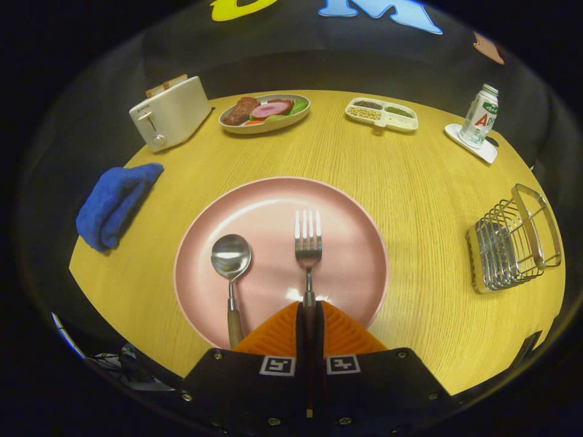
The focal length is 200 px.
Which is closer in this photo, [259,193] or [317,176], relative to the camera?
[259,193]

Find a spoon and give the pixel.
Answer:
(231, 258)

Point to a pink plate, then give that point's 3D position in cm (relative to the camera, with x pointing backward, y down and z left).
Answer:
[343,206], at (-19.5, -1.4, -5.3)

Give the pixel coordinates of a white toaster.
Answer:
(170, 112)

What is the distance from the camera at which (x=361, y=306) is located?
0.468 ft

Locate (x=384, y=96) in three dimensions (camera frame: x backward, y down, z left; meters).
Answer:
(-0.421, -0.426, -0.263)

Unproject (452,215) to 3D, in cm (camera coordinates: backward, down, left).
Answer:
(-18.9, -0.7, -20.6)

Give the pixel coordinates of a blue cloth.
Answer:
[115,203]

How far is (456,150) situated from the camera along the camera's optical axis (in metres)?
0.265

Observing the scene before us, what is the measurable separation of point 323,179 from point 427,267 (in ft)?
0.570

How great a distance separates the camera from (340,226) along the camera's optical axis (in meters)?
0.194

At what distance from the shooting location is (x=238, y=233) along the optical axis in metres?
0.203

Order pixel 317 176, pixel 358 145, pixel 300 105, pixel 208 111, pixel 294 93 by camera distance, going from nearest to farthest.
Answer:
pixel 317 176, pixel 358 145, pixel 300 105, pixel 208 111, pixel 294 93

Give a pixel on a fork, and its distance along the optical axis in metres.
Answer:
(308, 243), 0.180 metres

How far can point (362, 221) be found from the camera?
0.595 feet

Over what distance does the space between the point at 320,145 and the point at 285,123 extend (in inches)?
3.17

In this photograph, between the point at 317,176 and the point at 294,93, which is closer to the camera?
the point at 317,176

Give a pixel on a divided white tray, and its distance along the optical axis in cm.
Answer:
(381, 114), 32.2 cm

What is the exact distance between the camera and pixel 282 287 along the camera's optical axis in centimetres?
16.6

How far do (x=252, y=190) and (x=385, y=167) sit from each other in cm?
18.8

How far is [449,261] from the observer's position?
156 mm

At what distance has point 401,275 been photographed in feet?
0.520

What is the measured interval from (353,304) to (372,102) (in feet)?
1.598
